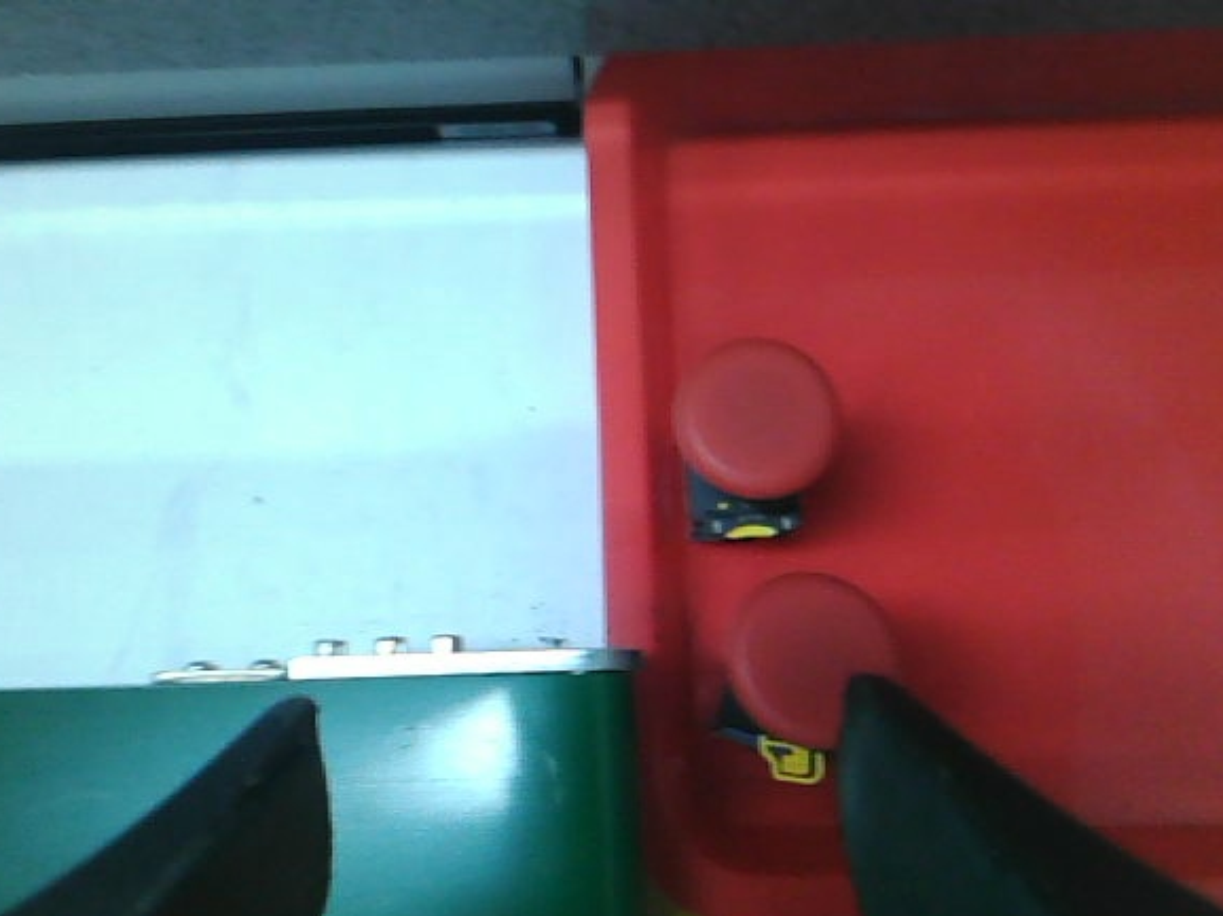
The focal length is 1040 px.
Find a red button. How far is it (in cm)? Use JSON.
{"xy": [756, 407], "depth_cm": 24.0}
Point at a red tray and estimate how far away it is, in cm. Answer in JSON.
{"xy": [999, 233], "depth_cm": 32.3}
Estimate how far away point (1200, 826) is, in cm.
27.7
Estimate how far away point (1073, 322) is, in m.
0.316
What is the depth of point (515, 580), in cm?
31.1
